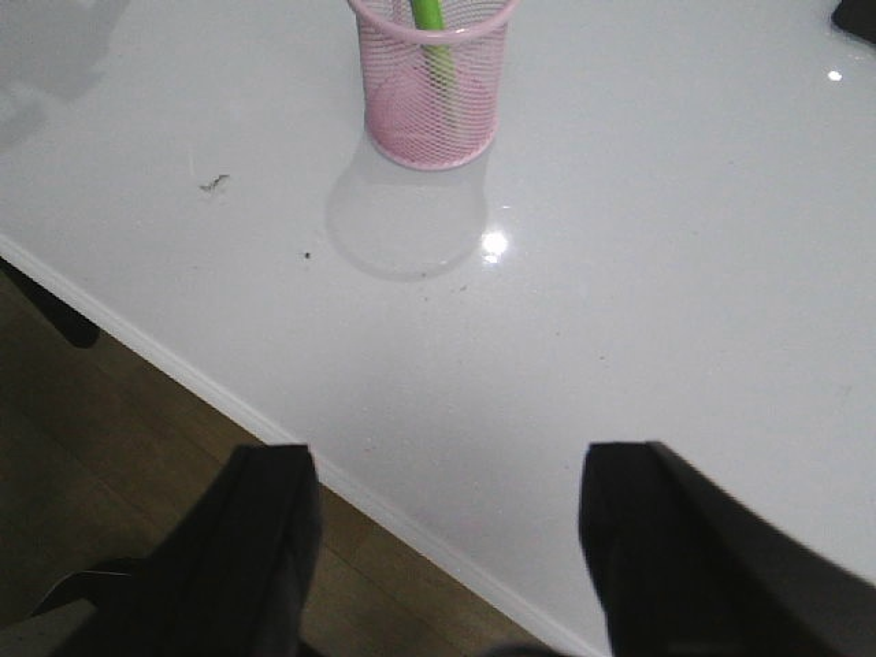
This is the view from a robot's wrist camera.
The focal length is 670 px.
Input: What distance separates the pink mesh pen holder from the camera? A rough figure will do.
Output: around 14 inches
